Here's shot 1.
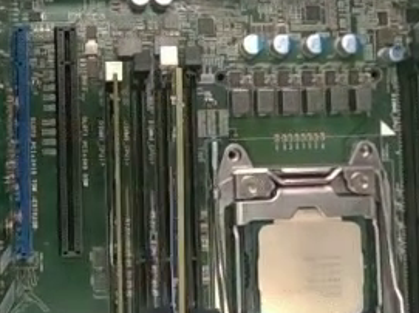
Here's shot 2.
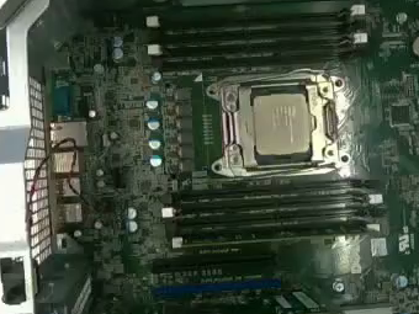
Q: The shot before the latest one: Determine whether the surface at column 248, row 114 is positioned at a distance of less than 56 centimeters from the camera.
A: Yes
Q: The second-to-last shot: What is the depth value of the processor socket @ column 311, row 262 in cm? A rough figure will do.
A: 26 centimeters
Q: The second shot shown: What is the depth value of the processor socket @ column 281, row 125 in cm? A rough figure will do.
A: 36 centimeters
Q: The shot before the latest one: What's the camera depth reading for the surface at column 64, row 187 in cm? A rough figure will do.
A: 24 centimeters
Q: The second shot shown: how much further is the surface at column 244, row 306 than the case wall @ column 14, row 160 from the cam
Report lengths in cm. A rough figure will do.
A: 12 centimeters
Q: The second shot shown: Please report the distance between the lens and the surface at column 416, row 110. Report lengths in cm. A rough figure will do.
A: 38 centimeters
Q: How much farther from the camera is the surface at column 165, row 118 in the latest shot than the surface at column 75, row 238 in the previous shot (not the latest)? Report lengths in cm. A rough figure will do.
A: 11 centimeters
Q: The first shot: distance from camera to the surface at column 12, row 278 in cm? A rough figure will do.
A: 21 centimeters
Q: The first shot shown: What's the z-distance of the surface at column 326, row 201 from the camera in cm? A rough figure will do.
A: 26 centimeters
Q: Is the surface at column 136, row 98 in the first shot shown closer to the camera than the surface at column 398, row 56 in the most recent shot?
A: Yes
